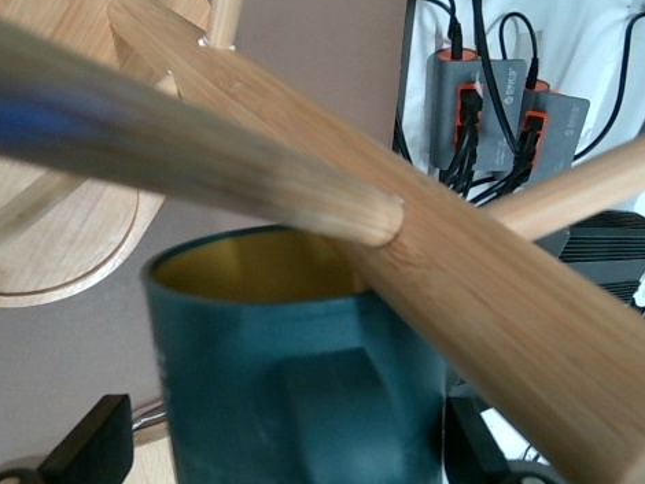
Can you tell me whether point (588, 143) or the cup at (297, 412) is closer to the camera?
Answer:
the cup at (297, 412)
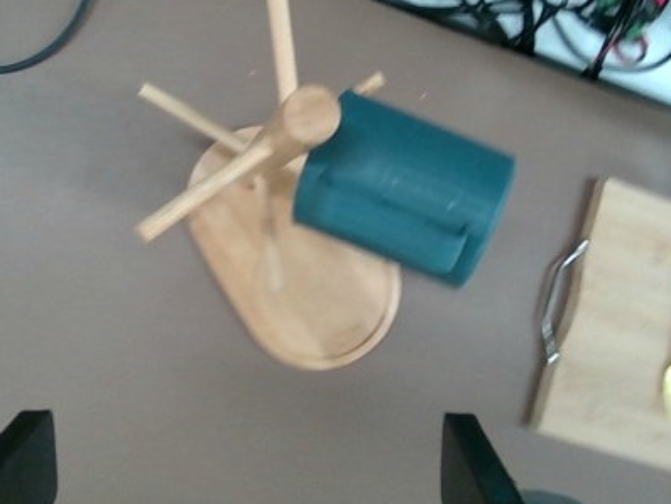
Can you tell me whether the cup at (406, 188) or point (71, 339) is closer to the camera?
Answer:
the cup at (406, 188)
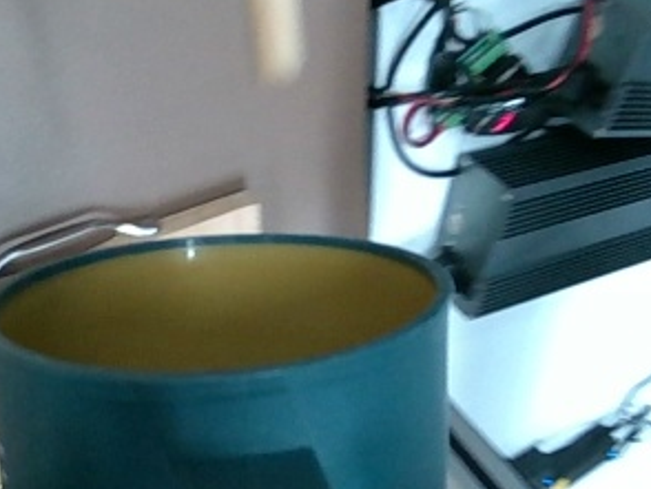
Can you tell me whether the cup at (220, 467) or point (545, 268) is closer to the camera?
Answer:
the cup at (220, 467)
